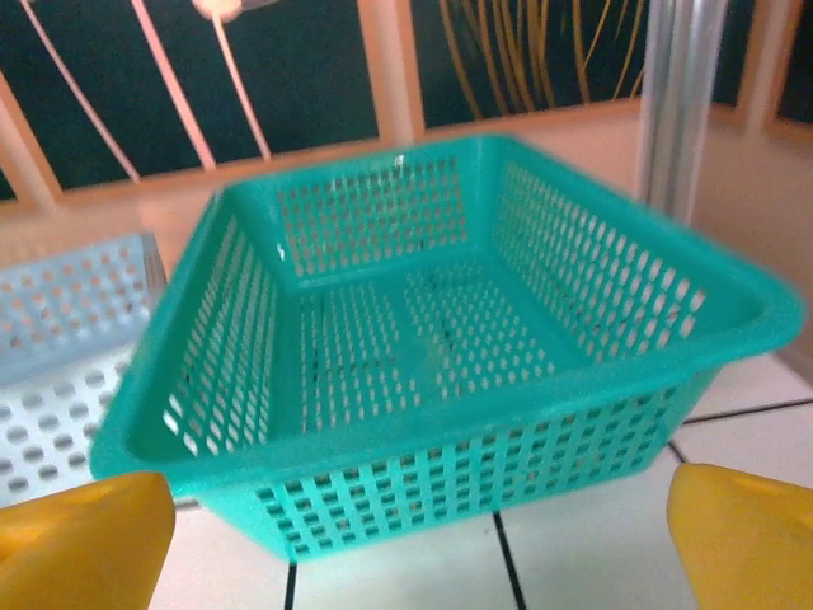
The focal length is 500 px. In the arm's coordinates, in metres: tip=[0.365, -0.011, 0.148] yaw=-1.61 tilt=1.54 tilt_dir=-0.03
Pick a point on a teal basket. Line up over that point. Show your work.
Teal basket: at (408, 339)
Going straight down, the gripper lands: below the image
Gap right in the image ≈ -0.019 m
Gap up in the image ≈ 0.254 m
Image right, in the arm's axes = (cos(yaw), sin(yaw)) = (cos(-1.61), sin(-1.61)) = (-0.039, -0.999)
Image up, in the arm's axes = (-sin(yaw), cos(yaw)) = (0.999, -0.039)
Move = gap right × image right + gap up × image up = -0.019 × (-0.039, -0.999) + 0.254 × (0.999, -0.039) = (0.254, 0.009) m
Target = tip + move = (0.365, -0.011) + (0.254, 0.009) = (0.619, -0.002) m
Length of the move = √(0.254² + 0.009²) = 0.254 m
Lined up already (within 0.02 m)? 0.254 ≥ 0.02, so no
